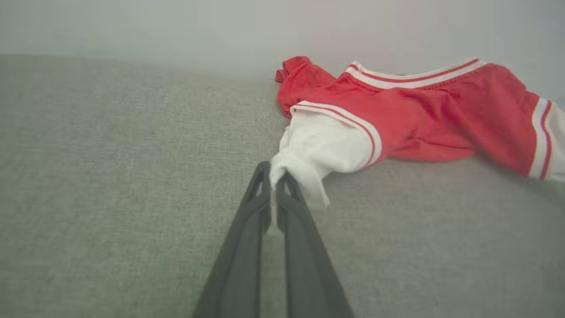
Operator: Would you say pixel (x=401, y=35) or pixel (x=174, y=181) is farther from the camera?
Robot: Pixel (x=401, y=35).
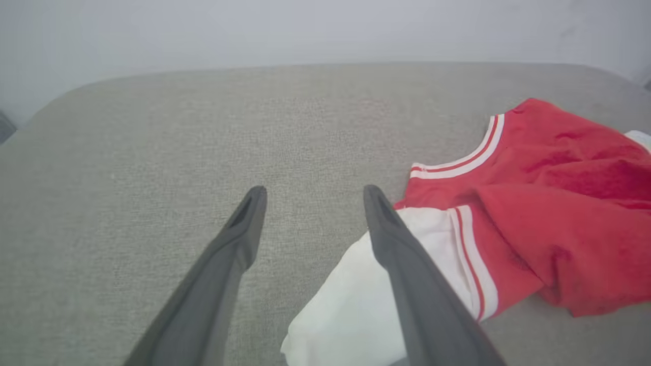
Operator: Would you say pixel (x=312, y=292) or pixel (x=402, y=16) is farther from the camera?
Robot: Pixel (x=402, y=16).
